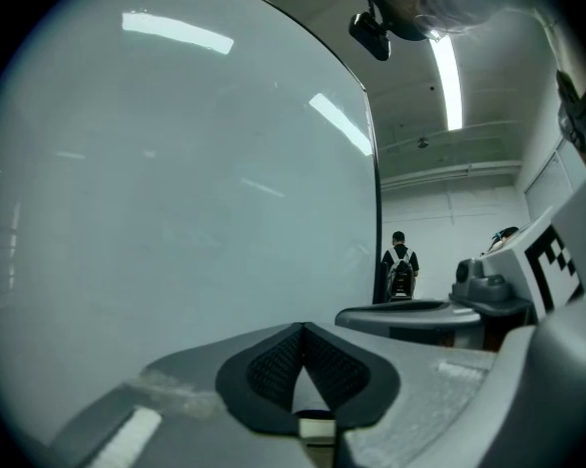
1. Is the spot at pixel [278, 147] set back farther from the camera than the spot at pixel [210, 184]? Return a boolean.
true
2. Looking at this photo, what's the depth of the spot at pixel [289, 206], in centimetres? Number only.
14.6
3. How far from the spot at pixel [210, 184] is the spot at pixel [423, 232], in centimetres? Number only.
326.5
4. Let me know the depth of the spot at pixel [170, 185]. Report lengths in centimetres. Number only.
8.3
